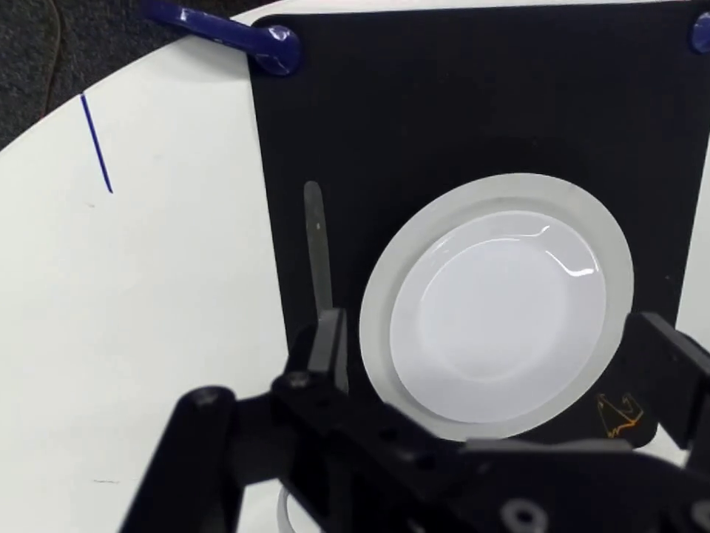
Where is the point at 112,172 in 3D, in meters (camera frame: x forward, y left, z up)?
(0.352, 0.163, 0.063)

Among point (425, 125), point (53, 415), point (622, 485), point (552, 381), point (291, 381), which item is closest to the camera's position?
point (622, 485)

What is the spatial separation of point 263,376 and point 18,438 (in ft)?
0.628

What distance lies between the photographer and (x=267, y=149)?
0.361 m

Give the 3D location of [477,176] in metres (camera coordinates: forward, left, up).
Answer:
(0.392, -0.096, 0.071)

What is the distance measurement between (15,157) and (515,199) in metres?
0.346

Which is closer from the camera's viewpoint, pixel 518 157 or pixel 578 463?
pixel 578 463

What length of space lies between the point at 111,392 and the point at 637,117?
47.2 cm

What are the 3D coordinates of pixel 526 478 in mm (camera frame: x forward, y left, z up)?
(78, -27, -33)

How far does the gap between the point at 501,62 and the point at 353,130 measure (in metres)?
0.120

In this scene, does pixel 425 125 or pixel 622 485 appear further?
pixel 425 125

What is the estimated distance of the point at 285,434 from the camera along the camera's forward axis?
0.110 metres

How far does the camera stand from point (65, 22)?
0.945 m

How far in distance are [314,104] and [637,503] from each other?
32.7 centimetres

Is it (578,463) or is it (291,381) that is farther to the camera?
(291,381)

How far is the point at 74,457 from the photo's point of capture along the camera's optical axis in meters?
0.423

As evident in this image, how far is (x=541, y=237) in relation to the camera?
40.2cm

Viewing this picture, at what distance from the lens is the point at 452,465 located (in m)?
0.082

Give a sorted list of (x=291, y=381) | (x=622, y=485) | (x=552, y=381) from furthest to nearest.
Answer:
1. (x=552, y=381)
2. (x=291, y=381)
3. (x=622, y=485)

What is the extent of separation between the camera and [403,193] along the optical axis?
1.270 feet

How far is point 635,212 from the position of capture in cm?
42.7

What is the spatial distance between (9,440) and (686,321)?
60.3cm

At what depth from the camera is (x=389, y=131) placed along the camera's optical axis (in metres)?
0.370
